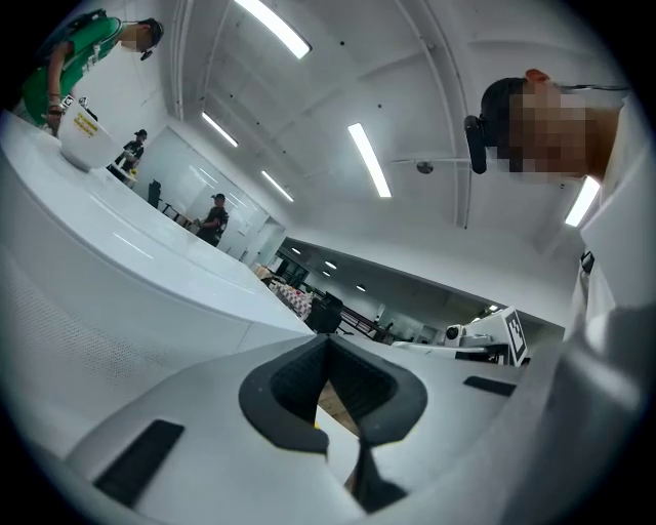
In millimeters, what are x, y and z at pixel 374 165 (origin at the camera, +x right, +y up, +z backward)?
(650, 1288, -1871)

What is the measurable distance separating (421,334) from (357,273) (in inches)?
129.12

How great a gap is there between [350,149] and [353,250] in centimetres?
228.0

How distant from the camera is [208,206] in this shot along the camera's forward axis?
12.533 ft

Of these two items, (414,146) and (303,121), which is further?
(303,121)

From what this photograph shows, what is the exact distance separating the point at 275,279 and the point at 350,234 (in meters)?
2.22

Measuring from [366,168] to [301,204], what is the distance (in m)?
3.23

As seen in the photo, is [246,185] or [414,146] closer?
[414,146]

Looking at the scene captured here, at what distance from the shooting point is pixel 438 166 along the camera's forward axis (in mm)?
2012

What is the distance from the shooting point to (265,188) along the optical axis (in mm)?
4844

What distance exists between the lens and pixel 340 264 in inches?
228.83

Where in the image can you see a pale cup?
(82, 139)

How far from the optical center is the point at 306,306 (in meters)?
2.42

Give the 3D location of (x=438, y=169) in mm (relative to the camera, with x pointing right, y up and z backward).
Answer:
(1869, 1520, -2057)

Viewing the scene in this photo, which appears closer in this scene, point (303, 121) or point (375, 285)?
point (303, 121)

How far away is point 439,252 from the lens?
2630 millimetres

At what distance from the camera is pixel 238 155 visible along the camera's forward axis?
398.1 centimetres

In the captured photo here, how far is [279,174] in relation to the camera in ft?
15.26
